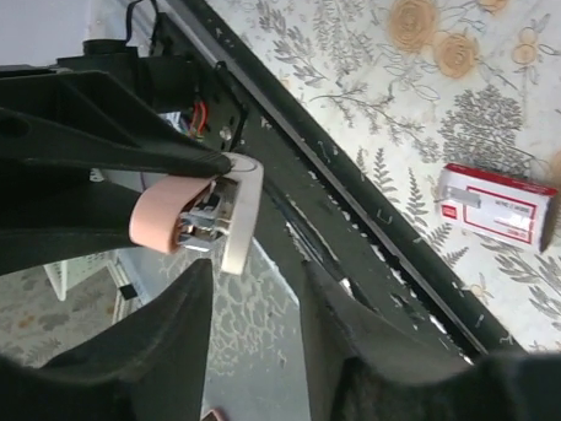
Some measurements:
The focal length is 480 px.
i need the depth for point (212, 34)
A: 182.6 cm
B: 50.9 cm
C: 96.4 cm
B

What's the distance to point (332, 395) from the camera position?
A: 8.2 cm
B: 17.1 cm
A

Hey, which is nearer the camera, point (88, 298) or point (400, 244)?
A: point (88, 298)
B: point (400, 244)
B

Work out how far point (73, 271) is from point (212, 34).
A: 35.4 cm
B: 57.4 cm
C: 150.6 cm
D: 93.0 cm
B

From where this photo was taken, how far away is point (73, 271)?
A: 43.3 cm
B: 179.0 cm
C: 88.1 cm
C

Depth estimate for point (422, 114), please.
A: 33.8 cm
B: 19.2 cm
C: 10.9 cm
A

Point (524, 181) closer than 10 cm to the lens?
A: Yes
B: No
B

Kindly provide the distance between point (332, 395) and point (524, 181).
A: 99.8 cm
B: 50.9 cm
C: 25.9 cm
C

